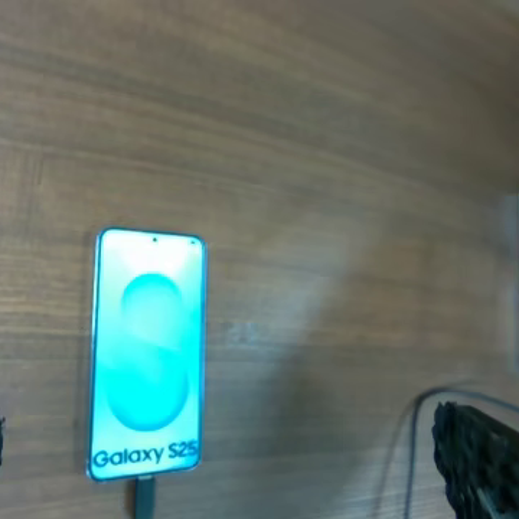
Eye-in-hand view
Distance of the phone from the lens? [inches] 11.3
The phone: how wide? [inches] 2.7
